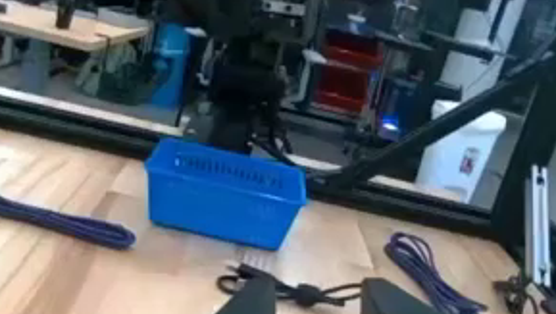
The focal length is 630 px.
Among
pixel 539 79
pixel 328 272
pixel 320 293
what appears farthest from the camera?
pixel 539 79

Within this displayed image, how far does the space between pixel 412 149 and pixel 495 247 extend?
163mm

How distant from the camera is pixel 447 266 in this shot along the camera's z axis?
67.5 cm

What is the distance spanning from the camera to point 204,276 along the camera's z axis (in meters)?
0.513

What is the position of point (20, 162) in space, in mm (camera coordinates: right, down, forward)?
(-271, 7, 649)

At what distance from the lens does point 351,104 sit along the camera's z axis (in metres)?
4.280

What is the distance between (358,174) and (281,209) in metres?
0.226

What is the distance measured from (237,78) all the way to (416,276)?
29.2cm

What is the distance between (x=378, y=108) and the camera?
165.83 inches

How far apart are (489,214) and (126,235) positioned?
0.506 m

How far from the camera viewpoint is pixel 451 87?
419.8 cm

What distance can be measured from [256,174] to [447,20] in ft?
12.693

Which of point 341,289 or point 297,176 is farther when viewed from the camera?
point 297,176

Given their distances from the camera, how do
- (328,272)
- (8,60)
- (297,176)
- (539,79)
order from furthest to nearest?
1. (8,60)
2. (539,79)
3. (297,176)
4. (328,272)

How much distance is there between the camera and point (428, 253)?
26.92 inches

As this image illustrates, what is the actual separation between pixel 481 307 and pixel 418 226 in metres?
0.221

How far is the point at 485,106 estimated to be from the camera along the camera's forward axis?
75.4 cm

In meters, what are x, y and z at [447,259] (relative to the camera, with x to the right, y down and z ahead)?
(0.189, 0.115, 0.694)

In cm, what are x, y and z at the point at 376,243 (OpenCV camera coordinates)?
(10.8, 9.6, 68.5)

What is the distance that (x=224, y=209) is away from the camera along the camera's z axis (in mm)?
569

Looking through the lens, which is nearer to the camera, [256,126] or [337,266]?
[337,266]

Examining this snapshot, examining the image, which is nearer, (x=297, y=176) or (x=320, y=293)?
(x=320, y=293)

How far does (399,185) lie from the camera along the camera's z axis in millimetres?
863
